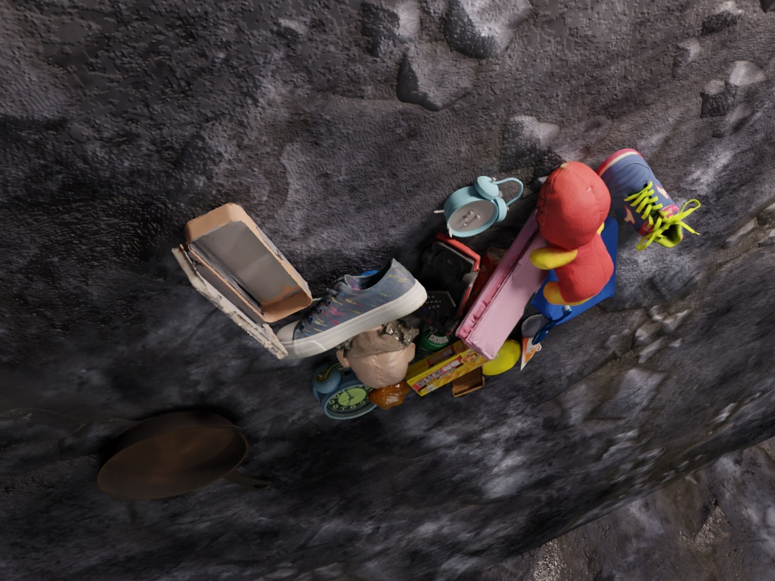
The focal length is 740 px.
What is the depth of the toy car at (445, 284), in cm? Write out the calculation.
Opposite edges: (459, 241), (427, 326)
Actual size ≈ 13.5 cm
Size in the image = √((459 - 427)² + (326 - 241)²) = 91 px
Depth = focal length × actual size / size in the image = 740 × 13.5 / 91 = 109.8 cm
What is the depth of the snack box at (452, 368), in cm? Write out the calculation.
Opposite edges: (408, 385), (476, 351)
Actual size ≈ 12.6 cm
Size in the image = √((476 - 408)² + (385 - 351)²) = 76 px
Depth = focal length × actual size / size in the image = 740 × 12.6 / 76 = 122.7 cm
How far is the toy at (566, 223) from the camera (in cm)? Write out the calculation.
Opposite edges: (566, 162), (574, 304)
Actual size ≈ 20.5 cm
Size in the image = √((574 - 566)² + (304 - 162)²) = 142 px
Depth = focal length × actual size / size in the image = 740 × 20.5 / 142 = 106.8 cm
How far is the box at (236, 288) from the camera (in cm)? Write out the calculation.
Opposite edges: (184, 229), (286, 348)
Actual size ≈ 19.6 cm
Size in the image = √((286 - 184)² + (348 - 229)²) = 157 px
Depth = focal length × actual size / size in the image = 740 × 19.6 / 157 = 92.4 cm
